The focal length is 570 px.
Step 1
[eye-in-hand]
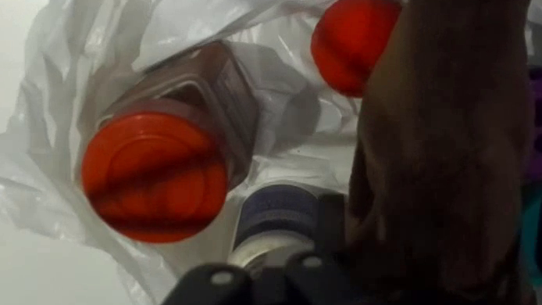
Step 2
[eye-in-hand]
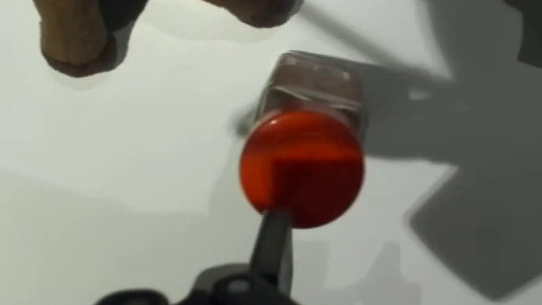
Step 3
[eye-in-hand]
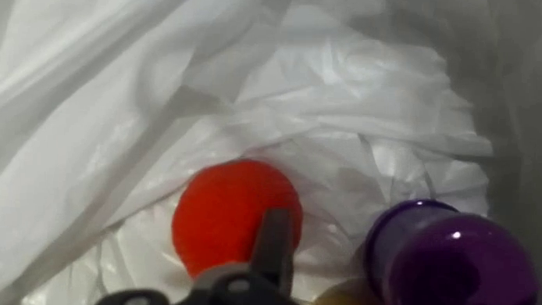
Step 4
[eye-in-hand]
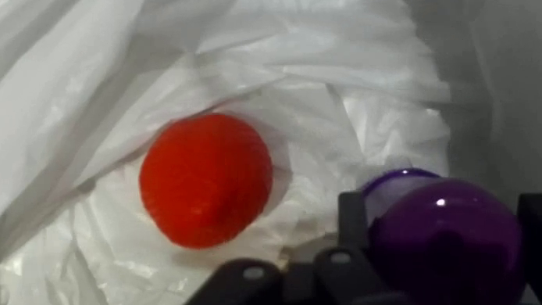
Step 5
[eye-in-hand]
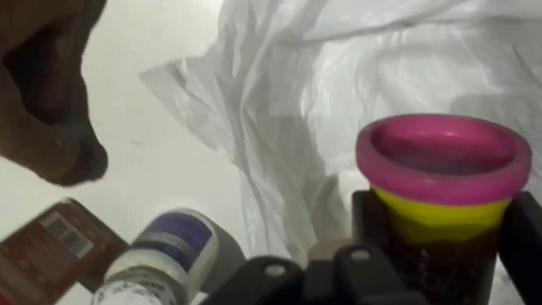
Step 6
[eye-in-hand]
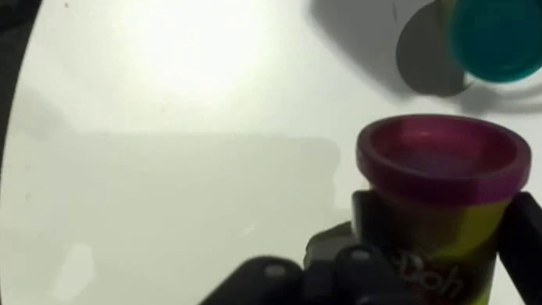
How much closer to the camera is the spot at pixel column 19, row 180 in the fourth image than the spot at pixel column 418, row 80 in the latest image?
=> 130 millimeters
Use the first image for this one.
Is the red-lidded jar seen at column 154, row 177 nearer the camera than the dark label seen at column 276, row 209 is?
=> yes
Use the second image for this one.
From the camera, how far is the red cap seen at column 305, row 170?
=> roughly 193 millimeters
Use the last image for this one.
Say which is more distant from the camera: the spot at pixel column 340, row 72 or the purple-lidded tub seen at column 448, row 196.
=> the spot at pixel column 340, row 72
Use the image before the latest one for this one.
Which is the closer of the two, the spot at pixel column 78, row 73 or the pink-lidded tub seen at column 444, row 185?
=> the pink-lidded tub seen at column 444, row 185
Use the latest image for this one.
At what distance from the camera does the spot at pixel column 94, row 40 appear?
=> roughly 307 millimeters
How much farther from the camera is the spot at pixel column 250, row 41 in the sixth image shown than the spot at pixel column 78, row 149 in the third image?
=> 127 millimeters
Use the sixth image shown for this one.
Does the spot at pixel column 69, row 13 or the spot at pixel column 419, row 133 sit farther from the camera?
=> the spot at pixel column 69, row 13
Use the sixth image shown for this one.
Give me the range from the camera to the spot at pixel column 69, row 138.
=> roughly 330 millimeters
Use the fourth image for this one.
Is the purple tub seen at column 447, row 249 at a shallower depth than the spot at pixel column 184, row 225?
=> yes
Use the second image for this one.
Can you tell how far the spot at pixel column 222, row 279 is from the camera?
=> roughly 118 millimeters
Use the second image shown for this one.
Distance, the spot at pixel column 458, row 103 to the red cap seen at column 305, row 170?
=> roughly 134 millimeters
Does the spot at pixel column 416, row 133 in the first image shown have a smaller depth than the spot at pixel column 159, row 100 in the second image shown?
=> yes
